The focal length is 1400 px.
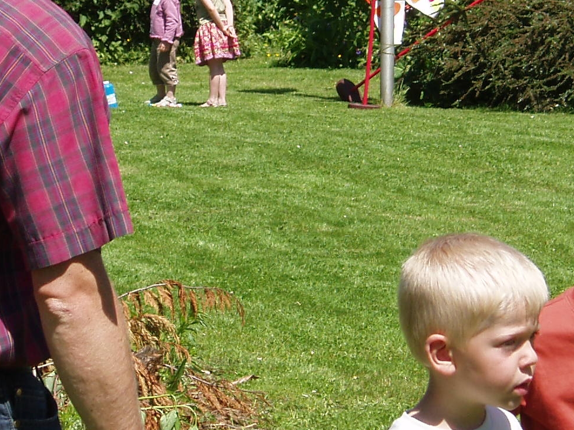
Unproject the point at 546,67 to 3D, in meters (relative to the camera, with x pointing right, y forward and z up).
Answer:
(2.48, 13.71, 1.42)

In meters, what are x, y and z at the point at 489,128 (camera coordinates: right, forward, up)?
(1.76, 12.41, 0.75)

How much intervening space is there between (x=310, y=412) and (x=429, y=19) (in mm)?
10385

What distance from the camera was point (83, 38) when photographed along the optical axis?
2229mm

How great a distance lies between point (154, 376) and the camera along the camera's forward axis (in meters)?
5.33

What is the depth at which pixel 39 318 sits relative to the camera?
7.36ft

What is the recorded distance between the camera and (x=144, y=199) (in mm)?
9619

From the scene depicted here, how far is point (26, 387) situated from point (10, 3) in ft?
2.05

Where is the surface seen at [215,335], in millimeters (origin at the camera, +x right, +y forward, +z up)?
(-336, 6596, -570)

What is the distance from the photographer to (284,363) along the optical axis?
6.21m

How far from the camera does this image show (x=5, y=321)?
2.21 m

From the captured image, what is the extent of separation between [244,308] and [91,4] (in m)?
13.4

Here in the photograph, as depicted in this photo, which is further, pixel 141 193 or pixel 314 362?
pixel 141 193

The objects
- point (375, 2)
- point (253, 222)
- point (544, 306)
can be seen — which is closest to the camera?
point (544, 306)

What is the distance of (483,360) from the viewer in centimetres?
238

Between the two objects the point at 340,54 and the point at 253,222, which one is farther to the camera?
the point at 340,54

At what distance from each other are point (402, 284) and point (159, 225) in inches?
253

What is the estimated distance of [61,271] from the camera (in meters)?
2.16

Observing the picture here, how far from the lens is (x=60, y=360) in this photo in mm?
2198

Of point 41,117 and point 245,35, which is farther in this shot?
point 245,35

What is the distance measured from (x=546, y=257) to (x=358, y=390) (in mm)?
2653

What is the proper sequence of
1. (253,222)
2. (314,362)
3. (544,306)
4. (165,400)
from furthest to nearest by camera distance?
1. (253,222)
2. (314,362)
3. (165,400)
4. (544,306)

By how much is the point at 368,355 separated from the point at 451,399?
155 inches
